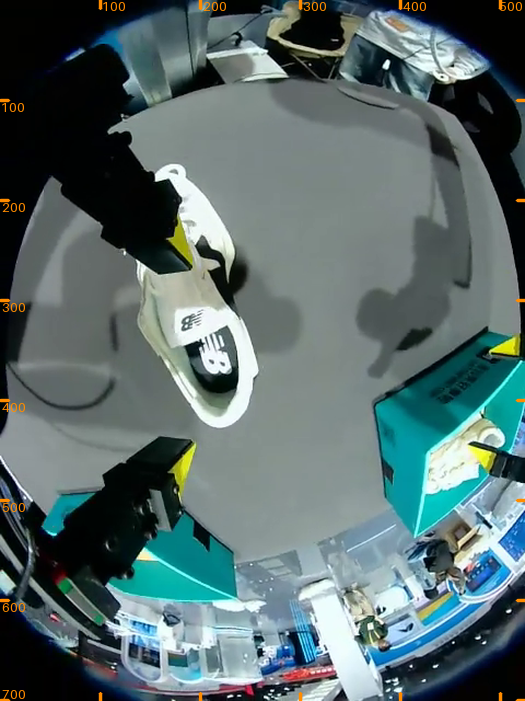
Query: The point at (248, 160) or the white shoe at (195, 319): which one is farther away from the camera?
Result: The point at (248, 160).
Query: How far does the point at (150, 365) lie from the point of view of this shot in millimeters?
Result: ~282 mm.
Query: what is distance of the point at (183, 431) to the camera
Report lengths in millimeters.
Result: ~313 mm.
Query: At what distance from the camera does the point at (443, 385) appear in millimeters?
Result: ~307 mm.
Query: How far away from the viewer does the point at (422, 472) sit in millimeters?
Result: ~235 mm.
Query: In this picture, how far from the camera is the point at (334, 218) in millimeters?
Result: ~270 mm.
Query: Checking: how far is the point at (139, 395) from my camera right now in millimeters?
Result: ~290 mm.
